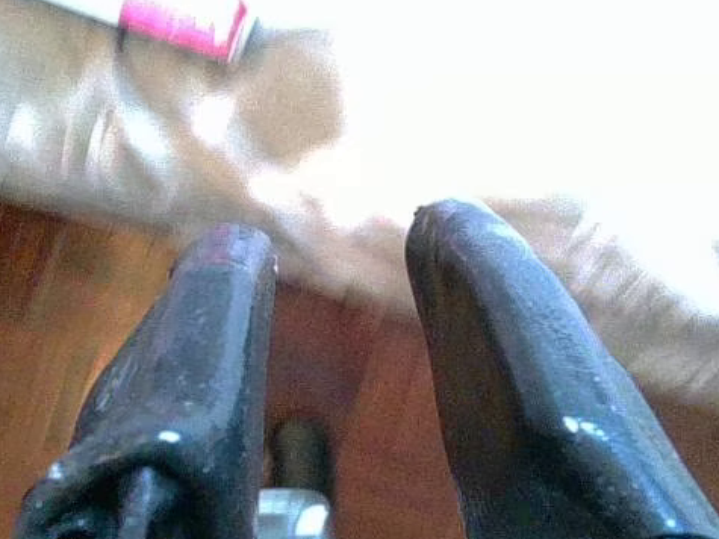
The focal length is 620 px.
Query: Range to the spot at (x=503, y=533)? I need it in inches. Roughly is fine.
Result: Depth: 3in.
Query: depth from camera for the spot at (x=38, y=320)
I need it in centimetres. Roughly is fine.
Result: Approximately 70cm.
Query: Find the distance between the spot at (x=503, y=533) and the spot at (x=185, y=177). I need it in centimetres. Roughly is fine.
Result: My estimate is 26cm.
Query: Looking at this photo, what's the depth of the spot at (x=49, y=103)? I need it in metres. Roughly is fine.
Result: About 0.29m from the camera.
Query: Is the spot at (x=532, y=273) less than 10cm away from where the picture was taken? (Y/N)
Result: Y
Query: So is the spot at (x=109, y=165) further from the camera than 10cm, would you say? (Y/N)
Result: Y
